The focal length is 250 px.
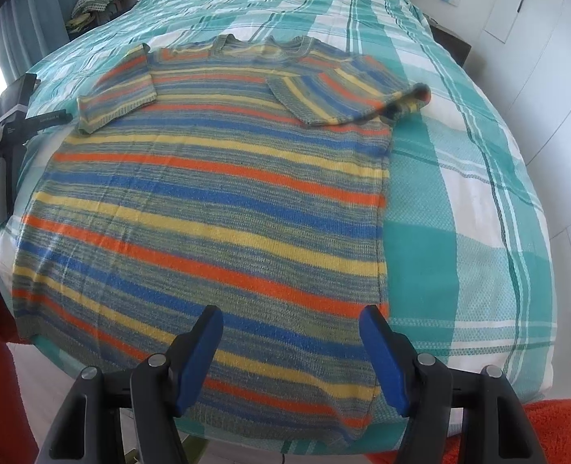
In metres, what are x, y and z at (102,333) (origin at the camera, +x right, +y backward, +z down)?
(-0.142, -0.144, 0.076)

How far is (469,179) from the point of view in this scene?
0.691ft

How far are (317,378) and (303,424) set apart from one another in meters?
0.046

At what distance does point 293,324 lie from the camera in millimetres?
145

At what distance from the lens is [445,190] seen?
20.0 cm

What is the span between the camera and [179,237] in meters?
0.164

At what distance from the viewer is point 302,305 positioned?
0.489ft

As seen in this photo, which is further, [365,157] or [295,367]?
[365,157]

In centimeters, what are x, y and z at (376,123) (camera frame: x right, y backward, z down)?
(9.1, -22.4, -11.0)

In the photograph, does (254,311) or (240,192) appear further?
(240,192)

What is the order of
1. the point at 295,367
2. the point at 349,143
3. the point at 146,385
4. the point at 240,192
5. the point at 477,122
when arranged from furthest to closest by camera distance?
the point at 477,122, the point at 349,143, the point at 240,192, the point at 295,367, the point at 146,385

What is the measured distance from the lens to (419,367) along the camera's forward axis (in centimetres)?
6.4

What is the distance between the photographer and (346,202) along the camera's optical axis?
7.15 inches

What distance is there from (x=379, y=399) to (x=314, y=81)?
33.1 cm

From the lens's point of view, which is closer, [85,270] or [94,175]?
[85,270]

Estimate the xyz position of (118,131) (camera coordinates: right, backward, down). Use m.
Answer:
(-0.185, -0.217, -0.114)

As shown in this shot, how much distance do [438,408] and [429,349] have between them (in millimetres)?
117

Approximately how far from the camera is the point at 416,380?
61 millimetres

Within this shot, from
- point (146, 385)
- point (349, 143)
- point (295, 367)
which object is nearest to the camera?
point (146, 385)

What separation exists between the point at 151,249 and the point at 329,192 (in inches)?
5.38

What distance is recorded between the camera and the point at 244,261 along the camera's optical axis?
158 mm

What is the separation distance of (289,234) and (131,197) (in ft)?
0.438

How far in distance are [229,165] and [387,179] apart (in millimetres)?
129
